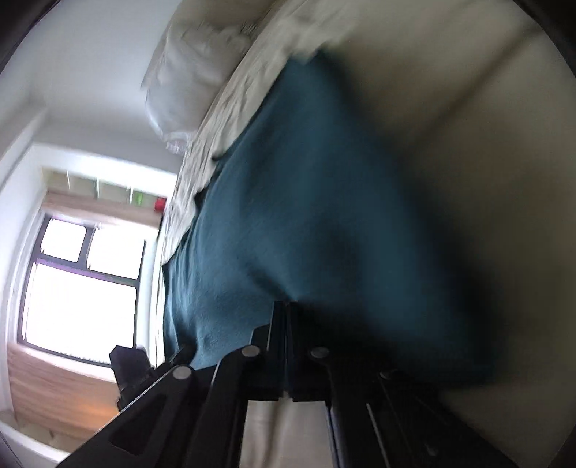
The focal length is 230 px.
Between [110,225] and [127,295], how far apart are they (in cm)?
77.8

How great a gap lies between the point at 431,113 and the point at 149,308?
8.208 feet

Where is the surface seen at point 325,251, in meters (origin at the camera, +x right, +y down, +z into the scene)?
(0.015, 0.007, 0.091)

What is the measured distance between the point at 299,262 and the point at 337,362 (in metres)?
0.05

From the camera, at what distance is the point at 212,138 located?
1.619 ft

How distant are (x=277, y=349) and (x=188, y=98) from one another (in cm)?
111.1

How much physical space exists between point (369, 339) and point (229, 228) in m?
0.12

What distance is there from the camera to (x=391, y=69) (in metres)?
0.08

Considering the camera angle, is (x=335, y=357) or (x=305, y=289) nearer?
(x=335, y=357)

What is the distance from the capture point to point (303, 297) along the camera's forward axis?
0.324ft

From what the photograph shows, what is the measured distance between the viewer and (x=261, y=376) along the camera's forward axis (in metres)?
0.06

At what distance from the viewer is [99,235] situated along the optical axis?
1.90m

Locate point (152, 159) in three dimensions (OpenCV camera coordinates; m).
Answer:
(-1.255, -0.714, 1.732)

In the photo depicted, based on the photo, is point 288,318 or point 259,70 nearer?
point 288,318

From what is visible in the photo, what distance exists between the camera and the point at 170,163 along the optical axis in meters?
1.84

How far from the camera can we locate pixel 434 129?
0.06 meters

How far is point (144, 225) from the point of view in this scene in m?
2.09

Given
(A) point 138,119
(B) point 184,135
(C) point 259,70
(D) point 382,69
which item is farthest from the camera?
(A) point 138,119

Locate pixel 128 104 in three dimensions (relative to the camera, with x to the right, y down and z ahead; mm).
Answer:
(-1385, -1169, 1353)

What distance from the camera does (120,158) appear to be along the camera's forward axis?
151.8 cm

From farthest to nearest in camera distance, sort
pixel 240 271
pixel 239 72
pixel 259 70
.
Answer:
pixel 239 72 > pixel 259 70 > pixel 240 271

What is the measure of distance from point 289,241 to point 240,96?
37.0cm
